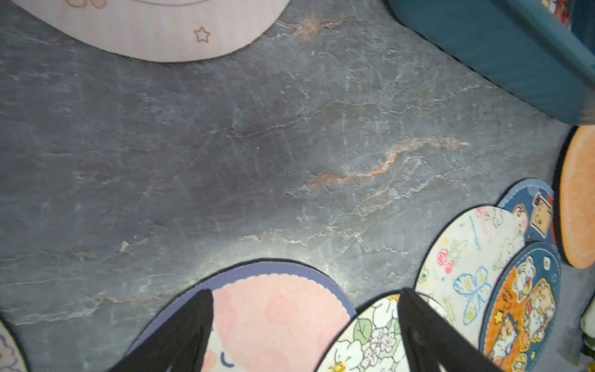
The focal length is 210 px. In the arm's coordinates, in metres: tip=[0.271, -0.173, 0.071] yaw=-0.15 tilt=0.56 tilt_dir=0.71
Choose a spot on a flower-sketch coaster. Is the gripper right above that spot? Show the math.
Flower-sketch coaster: pixel (474, 248)
Where the gripper would land: (269, 254)
Offset right in the picture ≈ 0.221 m
Offset up in the picture ≈ -0.024 m (as if seen from straight overhead; perspective puts the point's pixel above the landing spot)
Picture right, in the arm's axes = (cos(yaw), sin(yaw)) = (cos(-0.15), sin(-0.15)) = (0.989, -0.149)
Picture up, in the arm's axes = (-sin(yaw), cos(yaw)) = (0.149, 0.989)
Move = offset right × picture right + offset up × picture up = 0.221 × (0.989, -0.149) + (-0.024) × (0.149, 0.989) = (0.215, -0.057) m
New position = tip + move = (0.271, -0.173) + (0.215, -0.057) = (0.486, -0.230) m
Distance to move = √(0.215² + (-0.057)²) = 0.222 m
Lined up (within 0.02 m)? 0.222 ≥ 0.02, so no
